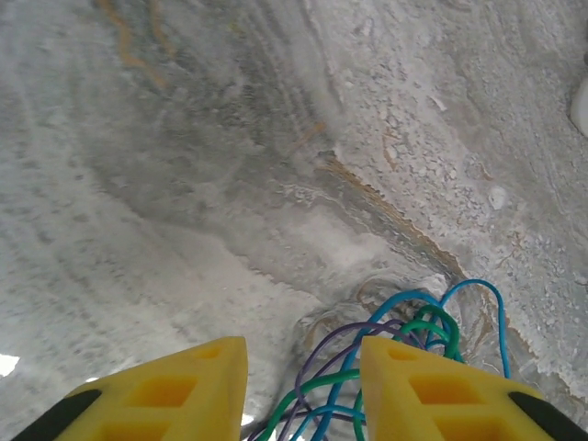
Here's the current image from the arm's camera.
Prompt: For this image, determine the depth of point <412, 271>.
a) 27.9 cm
b) 14.9 cm
Response: b

Prompt: i need the depth for point <283, 203>
a) 12.4 cm
b) 21.7 cm
c) 7.1 cm
d) 4.0 cm
Response: a

Prompt: Order point <308, 369> and point <176, 177> by distance to the camera: which is closest?
a) point <308, 369>
b) point <176, 177>
Response: b

Prompt: Report the depth value at point <214, 231>.
a) 23.6 cm
b) 97.3 cm
c) 11.6 cm
d) 47.9 cm
Response: c

Prompt: Please determine how far apart point <176, 177> and point <412, 271> are.
a) 4.7 cm
b) 6.8 cm
c) 9.9 cm
Response: c

Prompt: Work out how far point <178, 14> is from the camera's viewpoint.
a) 35.3 cm
b) 15.5 cm
c) 10.3 cm
d) 23.4 cm
Response: c

Prompt: Give me the direct distance from point <283, 203> to point <178, 14>.
a) 6.5 cm
b) 10.6 cm
Response: a

